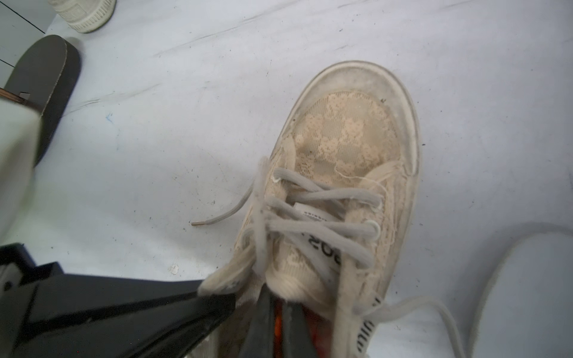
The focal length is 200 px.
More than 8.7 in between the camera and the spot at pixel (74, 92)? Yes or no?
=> yes
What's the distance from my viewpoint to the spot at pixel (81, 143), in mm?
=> I'd estimate 276 mm.
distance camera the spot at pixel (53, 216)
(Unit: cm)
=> That's 25.7 cm.
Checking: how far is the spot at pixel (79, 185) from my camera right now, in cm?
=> That's 25.9 cm.
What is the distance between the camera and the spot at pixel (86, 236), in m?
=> Close to 0.238 m.
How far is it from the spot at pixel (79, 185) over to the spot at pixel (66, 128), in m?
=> 0.097 m or so.
